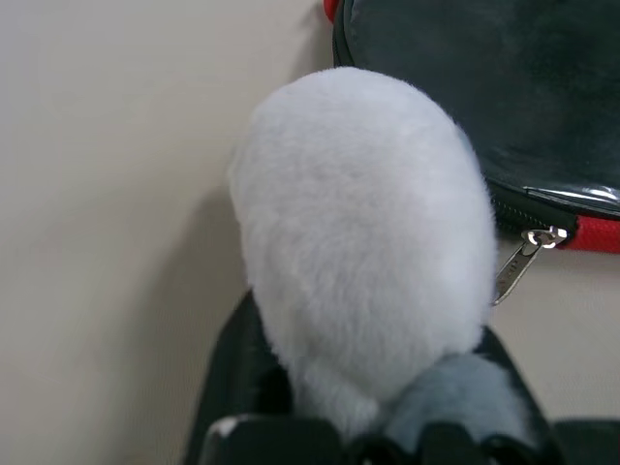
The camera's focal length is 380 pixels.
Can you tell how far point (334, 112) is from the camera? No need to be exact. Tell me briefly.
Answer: 7 centimetres from the camera.
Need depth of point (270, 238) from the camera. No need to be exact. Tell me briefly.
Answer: About 6 centimetres from the camera.
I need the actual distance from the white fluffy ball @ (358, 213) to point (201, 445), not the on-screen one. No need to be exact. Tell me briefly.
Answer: Close to 5 centimetres.
